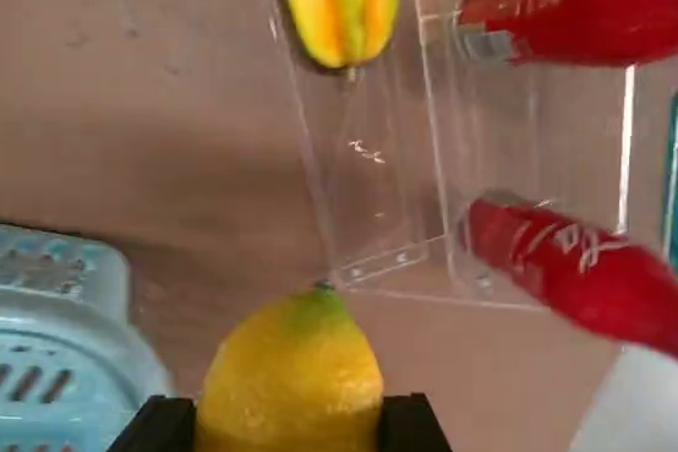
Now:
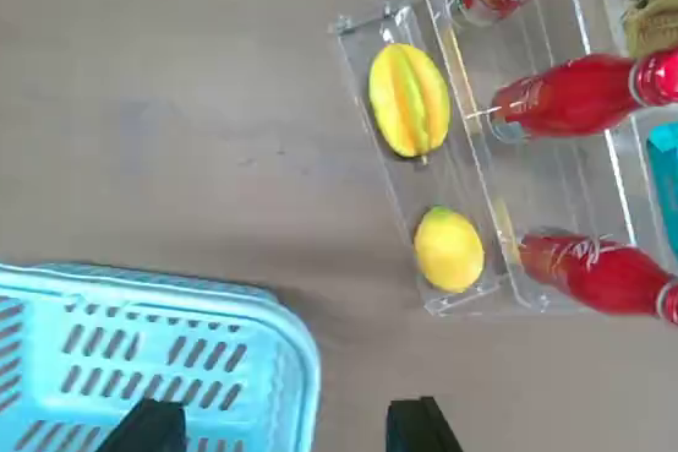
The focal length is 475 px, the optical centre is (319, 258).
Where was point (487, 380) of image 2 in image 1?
[396, 361]
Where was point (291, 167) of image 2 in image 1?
[152, 59]
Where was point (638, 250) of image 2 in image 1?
[655, 254]
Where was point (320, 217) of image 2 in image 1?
[194, 142]
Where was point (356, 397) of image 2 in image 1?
hidden
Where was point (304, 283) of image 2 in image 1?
[167, 235]
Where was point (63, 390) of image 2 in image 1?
out of view
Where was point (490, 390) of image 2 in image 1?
[397, 372]
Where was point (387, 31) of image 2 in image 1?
out of view
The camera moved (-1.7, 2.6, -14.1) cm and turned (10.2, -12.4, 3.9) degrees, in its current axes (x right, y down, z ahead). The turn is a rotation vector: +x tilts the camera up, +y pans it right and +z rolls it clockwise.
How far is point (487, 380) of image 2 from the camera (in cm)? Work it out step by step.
Match in image 1: (396, 361)
Lens distortion: small
Without the rotation = (396, 361) rotated by (-10.2, 12.4, -3.9) degrees = (527, 454)
Shift in y = 454 − 380 = 74 px
Pixels from centre = 454 − 258 = 196 px
Depth = (focal length × move down − pixels from centre × move ahead) / shift = (475 × 2.6 − 196 × (-14.1)) / 74 = (1235 − (-2763.6)) / 74 = 3998.6 / 74 = 54.0 cm
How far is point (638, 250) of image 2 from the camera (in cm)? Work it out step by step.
Match in image 1: (655, 254)
Lens distortion: small
Without the rotation = (655, 254) rotated by (-10.2, 12.4, -3.9) degrees = (848, 316)
Shift in x = 848 − 638 = 210 px
Pixels from centre = 848 − 319 = 529 px
Depth = (focal length × move right − pixels from centre × move ahead) / shift = (475 × (-1.7) − 529 × (-14.1)) / 210 = (-807.5 − (-7458.9)) / 210 = 6651.4 / 210 = 31.7 cm
